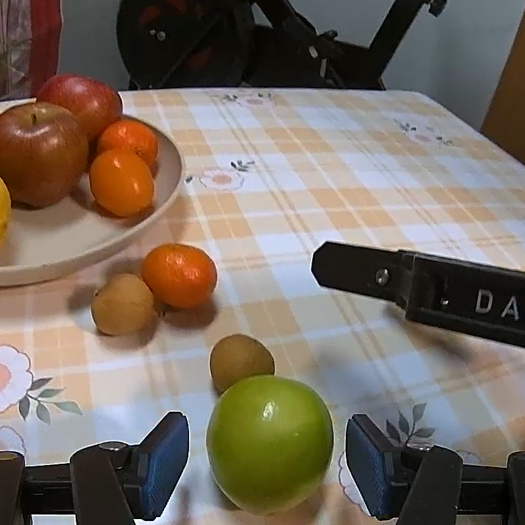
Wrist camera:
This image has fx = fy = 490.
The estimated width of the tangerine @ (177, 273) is 3.6 cm.
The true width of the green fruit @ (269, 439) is 3.9 cm.
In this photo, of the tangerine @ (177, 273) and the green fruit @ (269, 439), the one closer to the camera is the green fruit.
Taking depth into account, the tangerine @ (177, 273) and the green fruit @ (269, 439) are 10.9 cm apart.
